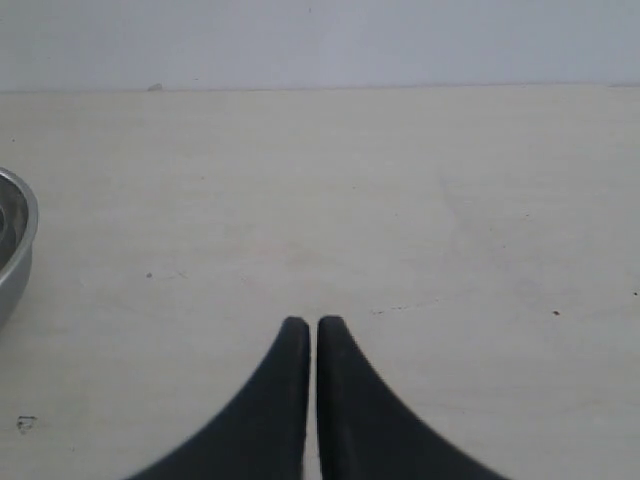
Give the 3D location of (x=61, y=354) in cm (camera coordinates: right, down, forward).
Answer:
(-16.8, 8.8, 32.6)

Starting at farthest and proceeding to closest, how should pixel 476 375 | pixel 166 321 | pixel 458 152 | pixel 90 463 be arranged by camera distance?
1. pixel 458 152
2. pixel 166 321
3. pixel 476 375
4. pixel 90 463

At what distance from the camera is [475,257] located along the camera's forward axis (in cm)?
39.0

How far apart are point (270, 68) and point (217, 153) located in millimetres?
177

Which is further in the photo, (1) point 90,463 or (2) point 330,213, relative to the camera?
(2) point 330,213

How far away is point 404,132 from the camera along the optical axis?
565 mm

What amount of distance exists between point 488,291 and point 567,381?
8.0cm

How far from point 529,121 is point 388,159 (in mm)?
189

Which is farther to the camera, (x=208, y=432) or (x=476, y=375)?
(x=476, y=375)

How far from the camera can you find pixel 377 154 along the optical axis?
0.527m

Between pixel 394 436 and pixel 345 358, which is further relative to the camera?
pixel 345 358

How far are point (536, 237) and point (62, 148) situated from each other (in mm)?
497

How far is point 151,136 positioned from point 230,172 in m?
0.133

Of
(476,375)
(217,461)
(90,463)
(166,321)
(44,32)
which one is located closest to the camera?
(217,461)

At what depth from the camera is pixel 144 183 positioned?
49.3 centimetres

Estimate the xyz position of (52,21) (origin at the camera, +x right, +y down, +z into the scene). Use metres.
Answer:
(-0.330, -0.245, 0.616)

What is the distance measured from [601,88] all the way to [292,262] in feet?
1.673

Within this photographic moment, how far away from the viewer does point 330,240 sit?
412 millimetres

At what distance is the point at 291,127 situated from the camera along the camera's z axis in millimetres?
584

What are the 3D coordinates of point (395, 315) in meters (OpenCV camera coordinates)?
(0.053, 0.067, 0.343)

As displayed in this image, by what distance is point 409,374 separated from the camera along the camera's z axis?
0.998 ft

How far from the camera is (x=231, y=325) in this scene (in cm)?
34.0

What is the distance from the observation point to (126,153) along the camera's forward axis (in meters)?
0.542
